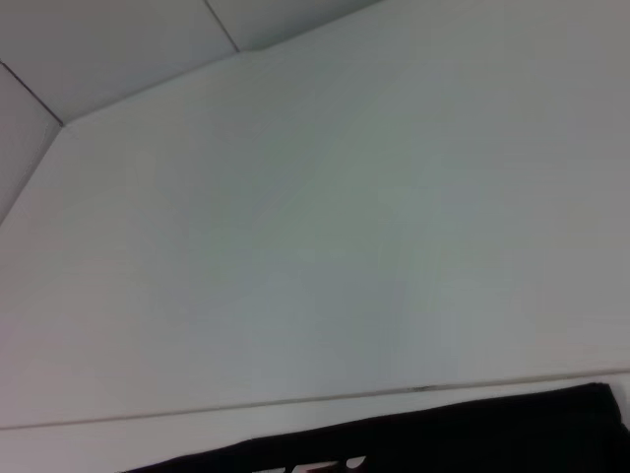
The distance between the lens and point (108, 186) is 33.4 inches.
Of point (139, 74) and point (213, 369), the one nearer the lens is point (213, 369).
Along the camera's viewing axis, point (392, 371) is 16.7 inches out.
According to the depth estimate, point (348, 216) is 21.8 inches from the camera.
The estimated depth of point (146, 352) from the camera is 22.5 inches.
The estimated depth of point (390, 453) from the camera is 15.1 inches.
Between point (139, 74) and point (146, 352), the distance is 22.4 inches.
